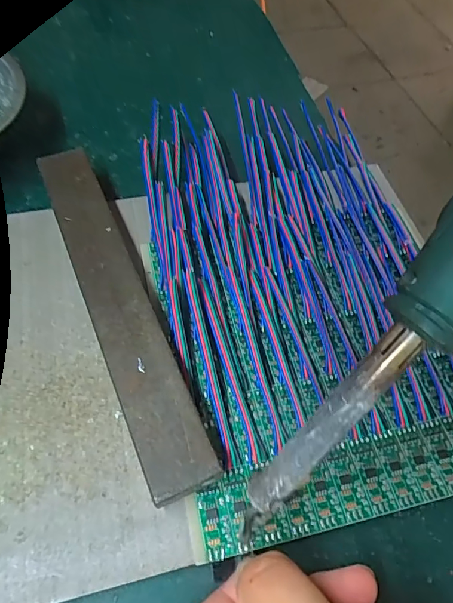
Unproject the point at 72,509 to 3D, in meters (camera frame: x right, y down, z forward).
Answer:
(-0.064, 0.086, 0.177)

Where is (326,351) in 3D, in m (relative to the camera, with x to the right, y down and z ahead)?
(0.051, 0.026, 0.220)

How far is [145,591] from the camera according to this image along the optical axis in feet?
0.568

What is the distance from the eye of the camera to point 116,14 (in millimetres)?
377

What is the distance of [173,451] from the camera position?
0.172m

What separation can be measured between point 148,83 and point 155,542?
31.6 cm

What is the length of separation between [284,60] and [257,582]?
0.373m

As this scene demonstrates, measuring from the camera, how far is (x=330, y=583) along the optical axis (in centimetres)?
14.9

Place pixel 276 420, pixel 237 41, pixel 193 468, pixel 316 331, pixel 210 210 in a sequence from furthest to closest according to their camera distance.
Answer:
pixel 237 41
pixel 210 210
pixel 316 331
pixel 276 420
pixel 193 468

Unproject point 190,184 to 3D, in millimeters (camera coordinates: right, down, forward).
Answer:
(-21, -69, 255)

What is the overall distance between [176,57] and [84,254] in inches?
8.79

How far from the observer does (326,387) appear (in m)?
0.209

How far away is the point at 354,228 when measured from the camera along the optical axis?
25.9 cm

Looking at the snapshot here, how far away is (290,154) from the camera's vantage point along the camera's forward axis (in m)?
0.277

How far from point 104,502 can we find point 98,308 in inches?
3.35

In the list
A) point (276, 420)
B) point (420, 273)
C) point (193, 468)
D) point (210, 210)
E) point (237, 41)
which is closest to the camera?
point (420, 273)

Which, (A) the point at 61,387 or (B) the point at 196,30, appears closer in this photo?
(A) the point at 61,387

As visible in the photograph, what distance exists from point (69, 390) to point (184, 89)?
0.829ft

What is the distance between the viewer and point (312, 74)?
5.453 ft

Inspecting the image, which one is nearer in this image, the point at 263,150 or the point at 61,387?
the point at 61,387

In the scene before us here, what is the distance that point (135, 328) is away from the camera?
0.201m

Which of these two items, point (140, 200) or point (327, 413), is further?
point (140, 200)
